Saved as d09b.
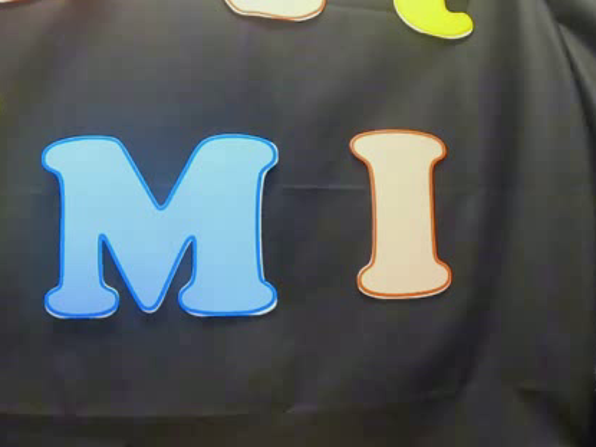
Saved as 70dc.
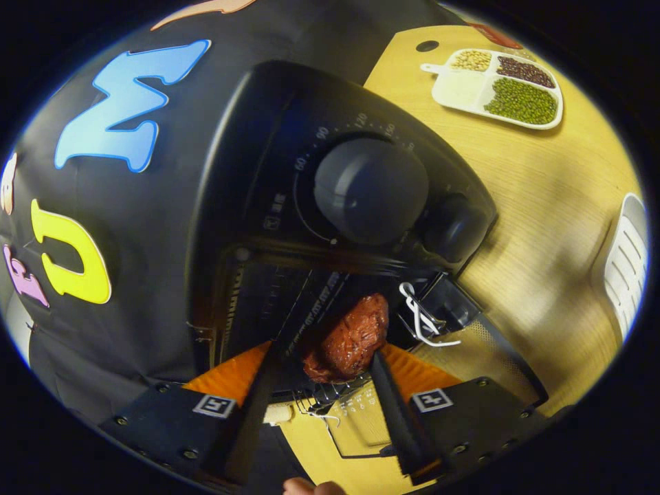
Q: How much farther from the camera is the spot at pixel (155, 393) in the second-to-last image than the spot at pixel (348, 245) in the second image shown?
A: 53.7 cm
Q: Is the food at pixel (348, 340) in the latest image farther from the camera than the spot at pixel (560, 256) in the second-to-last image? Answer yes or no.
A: no
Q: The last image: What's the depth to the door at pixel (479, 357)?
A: 11.6 cm
